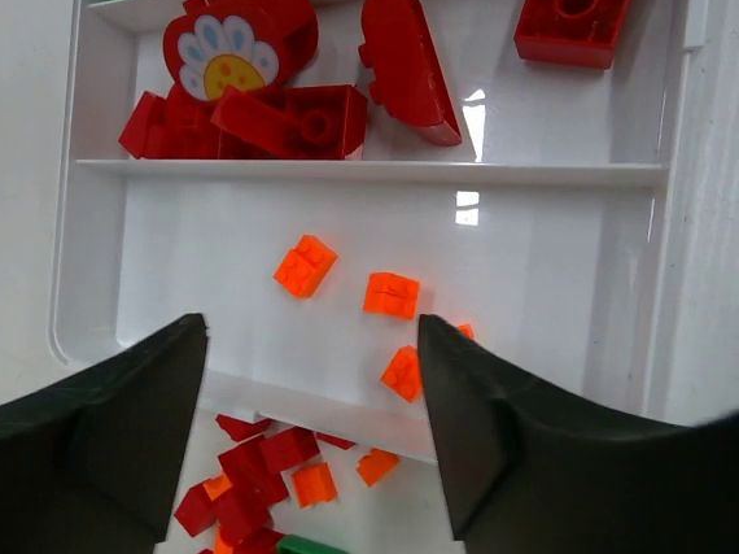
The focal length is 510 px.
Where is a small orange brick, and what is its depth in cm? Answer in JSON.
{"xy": [399, 376], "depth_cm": 20.7}
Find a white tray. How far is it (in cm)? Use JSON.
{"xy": [529, 230], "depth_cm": 19.1}
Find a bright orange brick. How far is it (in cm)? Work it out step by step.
Location: (314, 483)
Endpoints: (296, 490), (332, 480)
Apparent size = sqrt((332 - 296)^2 + (490 - 480)^2) = 37 px
True size: about 1.8 cm
Distance = focal length * true size / apparent size = 510 * 1.8 / 37 = 24.8 cm
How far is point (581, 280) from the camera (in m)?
0.183
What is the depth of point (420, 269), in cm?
21.1
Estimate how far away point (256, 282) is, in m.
0.248
